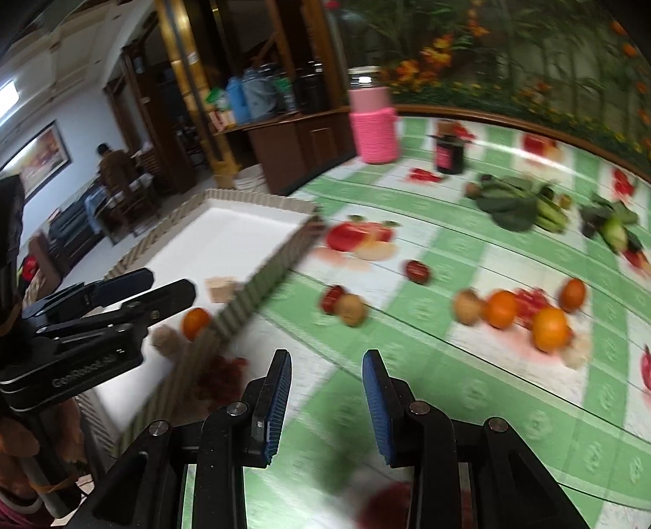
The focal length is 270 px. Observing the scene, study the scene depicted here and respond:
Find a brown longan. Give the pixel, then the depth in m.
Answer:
(351, 309), 0.203 m

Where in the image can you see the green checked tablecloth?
(471, 416)

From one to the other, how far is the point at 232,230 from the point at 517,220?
37.4 centimetres

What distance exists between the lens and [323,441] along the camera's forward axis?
142 mm

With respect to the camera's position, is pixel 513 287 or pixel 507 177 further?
pixel 507 177

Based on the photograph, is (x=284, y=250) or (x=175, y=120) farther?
(x=175, y=120)

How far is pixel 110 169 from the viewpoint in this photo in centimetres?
211.3

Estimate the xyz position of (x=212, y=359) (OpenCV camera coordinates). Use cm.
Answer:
(-9.8, 8.0, 20.3)

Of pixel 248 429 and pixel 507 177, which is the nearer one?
pixel 248 429

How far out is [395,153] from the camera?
0.455 m

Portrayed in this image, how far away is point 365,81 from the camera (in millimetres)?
375

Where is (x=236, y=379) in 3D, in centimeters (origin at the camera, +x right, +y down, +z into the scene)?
(-7.2, 9.1, 19.0)

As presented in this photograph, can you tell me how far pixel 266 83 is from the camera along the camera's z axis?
126.6 centimetres

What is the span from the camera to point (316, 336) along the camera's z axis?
0.210m

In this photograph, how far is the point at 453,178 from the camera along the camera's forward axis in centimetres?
38.2

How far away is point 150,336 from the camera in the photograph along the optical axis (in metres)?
0.233

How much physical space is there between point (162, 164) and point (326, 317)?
3.826 m

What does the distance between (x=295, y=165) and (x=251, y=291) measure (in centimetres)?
143.1

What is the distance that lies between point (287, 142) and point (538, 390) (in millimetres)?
1566
